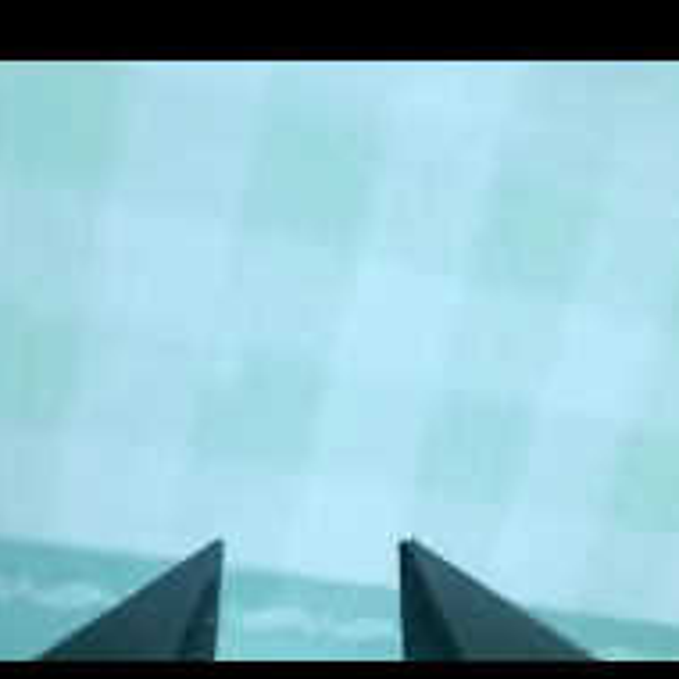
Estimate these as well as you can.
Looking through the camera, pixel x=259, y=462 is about 27.6cm away.
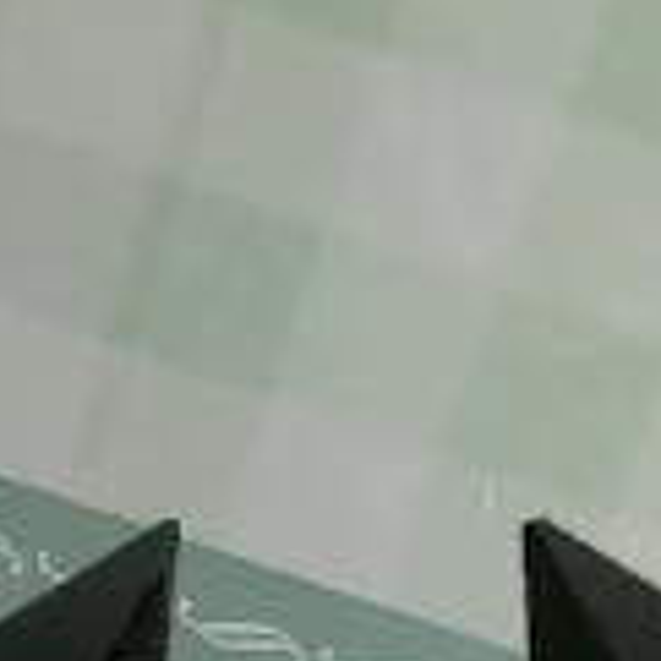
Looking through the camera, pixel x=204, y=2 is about 26.0cm away.
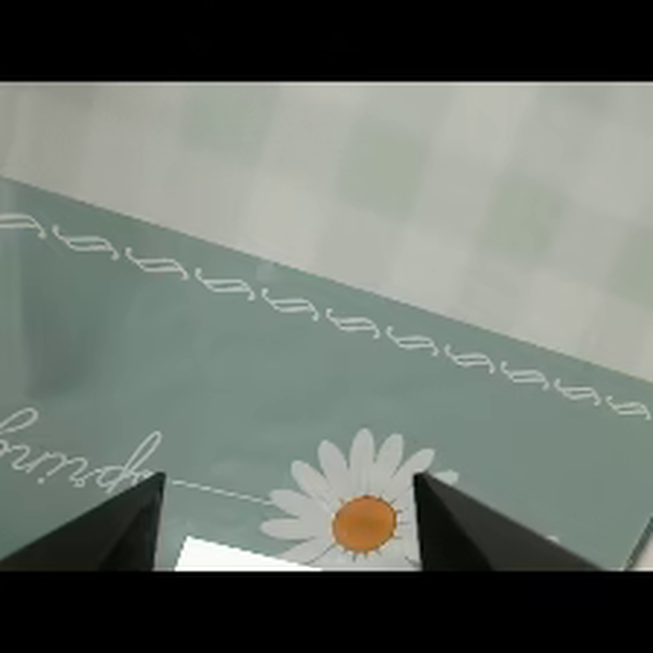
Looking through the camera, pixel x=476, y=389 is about 37.9cm away.
